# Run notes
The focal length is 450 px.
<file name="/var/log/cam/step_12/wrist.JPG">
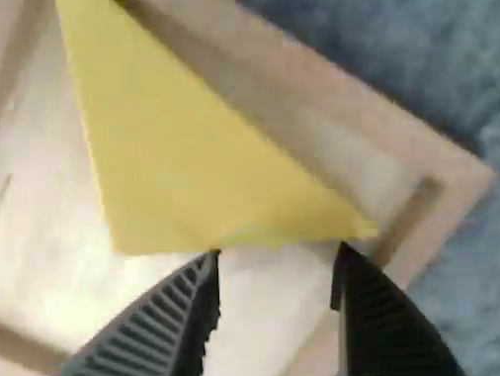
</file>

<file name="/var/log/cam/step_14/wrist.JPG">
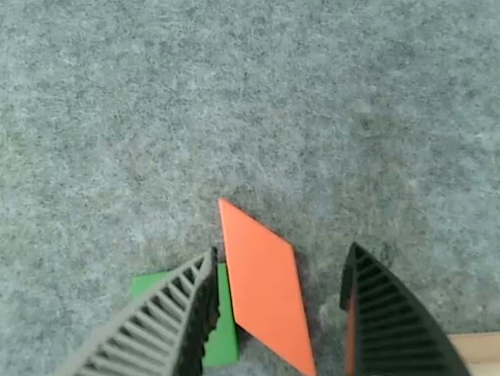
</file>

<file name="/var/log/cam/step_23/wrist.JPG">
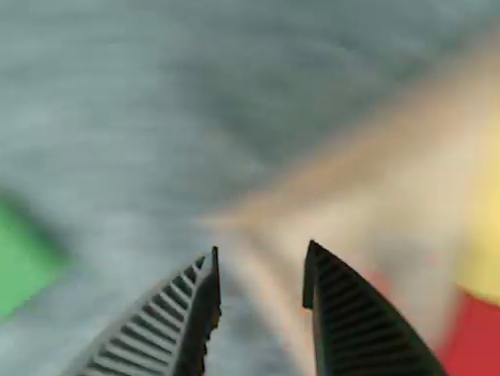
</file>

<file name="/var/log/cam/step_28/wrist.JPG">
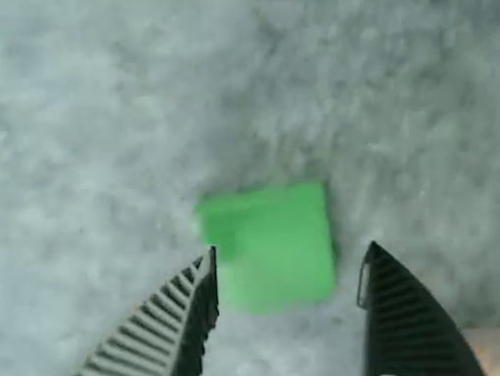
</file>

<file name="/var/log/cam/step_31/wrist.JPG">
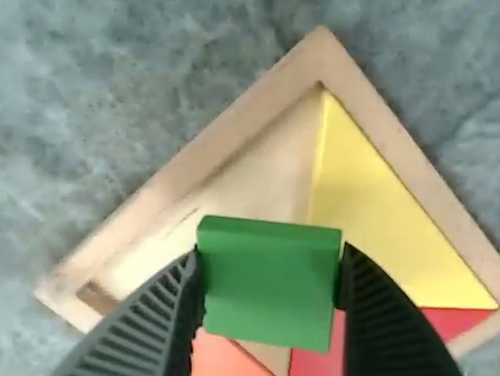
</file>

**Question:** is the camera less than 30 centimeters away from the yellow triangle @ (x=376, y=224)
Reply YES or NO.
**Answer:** YES.

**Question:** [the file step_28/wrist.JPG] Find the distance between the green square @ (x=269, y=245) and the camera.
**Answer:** The green square @ (x=269, y=245) sits about 12.6 centimeters away.

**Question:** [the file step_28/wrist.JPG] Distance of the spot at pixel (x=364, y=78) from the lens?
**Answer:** About 11.9 centimeters from the camera.

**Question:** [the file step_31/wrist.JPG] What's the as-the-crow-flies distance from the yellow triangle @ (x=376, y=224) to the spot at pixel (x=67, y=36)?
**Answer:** Close to 10.5 centimeters.

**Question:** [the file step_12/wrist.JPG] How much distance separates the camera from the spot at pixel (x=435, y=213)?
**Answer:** Roughly 10.9 centimeters.

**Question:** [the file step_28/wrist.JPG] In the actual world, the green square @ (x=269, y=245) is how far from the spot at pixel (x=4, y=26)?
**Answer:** It's about 8.7 centimeters.

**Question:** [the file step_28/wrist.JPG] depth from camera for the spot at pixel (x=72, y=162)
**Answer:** The spot at pixel (x=72, y=162) sits about 12.5 centimeters away.

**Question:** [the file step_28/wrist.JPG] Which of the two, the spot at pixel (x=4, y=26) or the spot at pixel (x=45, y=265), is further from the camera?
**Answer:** the spot at pixel (x=45, y=265)

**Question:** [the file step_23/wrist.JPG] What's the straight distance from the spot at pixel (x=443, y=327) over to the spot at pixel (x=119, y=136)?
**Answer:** Estimated: 12.9 centimeters.

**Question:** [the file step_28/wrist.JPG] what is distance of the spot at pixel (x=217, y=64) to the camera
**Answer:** Looks like 11.7 centimeters.

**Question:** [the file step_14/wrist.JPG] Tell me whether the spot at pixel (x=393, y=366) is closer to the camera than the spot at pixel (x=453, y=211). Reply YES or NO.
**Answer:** YES.

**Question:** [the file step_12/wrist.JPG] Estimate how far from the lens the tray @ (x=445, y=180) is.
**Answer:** The camera is 10.6 centimeters from the tray @ (x=445, y=180).

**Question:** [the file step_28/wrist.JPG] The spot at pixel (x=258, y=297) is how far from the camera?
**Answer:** Estimated at 13.2 centimeters.

